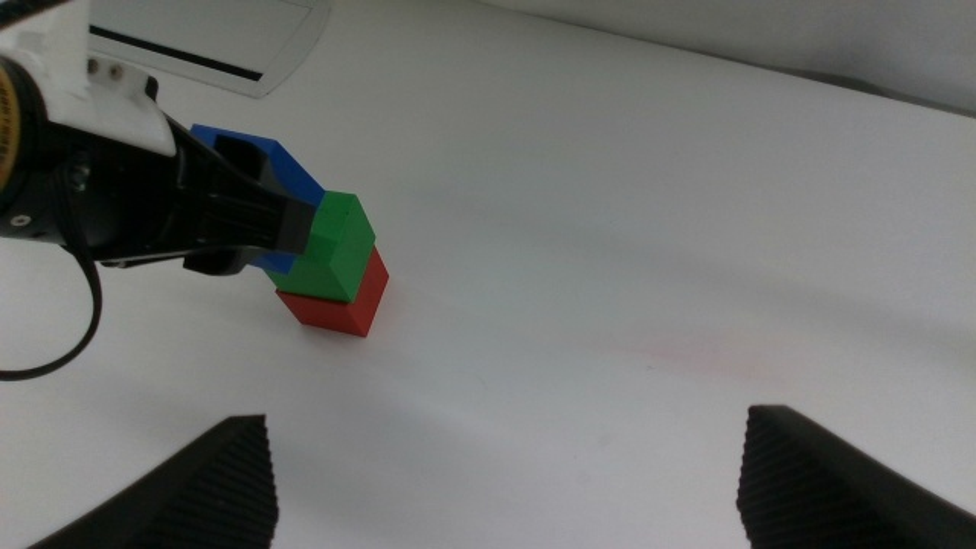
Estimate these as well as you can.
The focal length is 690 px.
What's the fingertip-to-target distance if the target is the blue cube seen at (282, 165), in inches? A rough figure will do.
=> 11 inches
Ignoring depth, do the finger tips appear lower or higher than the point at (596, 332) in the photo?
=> lower
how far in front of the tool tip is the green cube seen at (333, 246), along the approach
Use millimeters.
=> 280 millimeters
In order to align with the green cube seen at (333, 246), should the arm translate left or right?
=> left
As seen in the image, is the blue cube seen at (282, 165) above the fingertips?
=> yes
